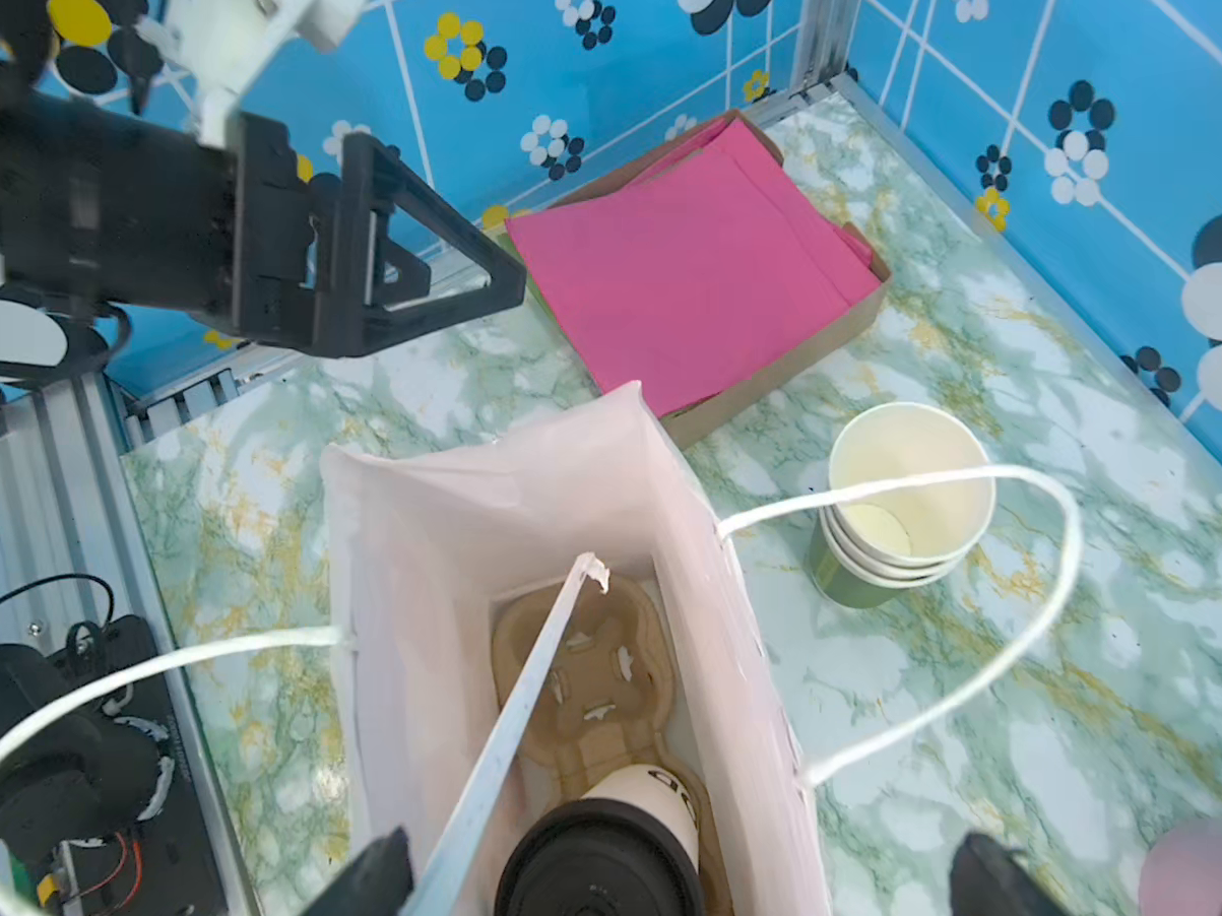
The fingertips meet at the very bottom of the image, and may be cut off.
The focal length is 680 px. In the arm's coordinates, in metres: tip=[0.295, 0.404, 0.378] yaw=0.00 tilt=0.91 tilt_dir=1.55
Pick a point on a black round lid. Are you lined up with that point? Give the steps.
Black round lid: pixel (597, 905)
Spot straight below the gripper: (644, 848)
Error right in the picture ~ -0.019 m
Error up in the picture ~ -0.019 m
Picture right, in the arm's axes = (cos(yaw), sin(yaw)) = (cos(0.00), sin(0.00)) = (1.000, 0.000)
Picture up, in the arm's axes = (-sin(yaw), cos(yaw)) = (0.000, 1.000)
Move = error right * picture right + error up * picture up = -0.019 * (1.000, 0.000) + (-0.019) * (0.000, 1.000) = (-0.019, -0.019) m
Goal = tip + move = (0.295, 0.404) + (-0.019, -0.019) = (0.276, 0.385) m
Length of the move = sqrt((-0.019)**2 + (-0.019)**2) = 0.027 m
Lined up (within 0.02 m)? 0.027 >= 0.02, so no
